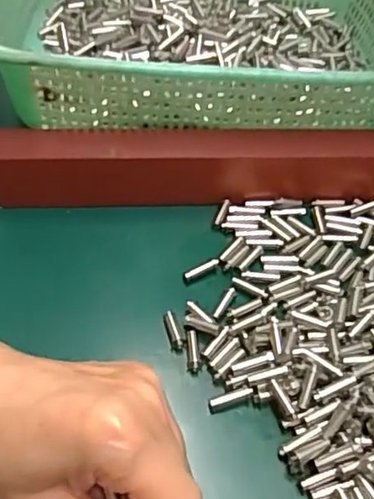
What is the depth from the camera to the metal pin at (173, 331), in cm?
29.0
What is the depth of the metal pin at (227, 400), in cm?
26.9
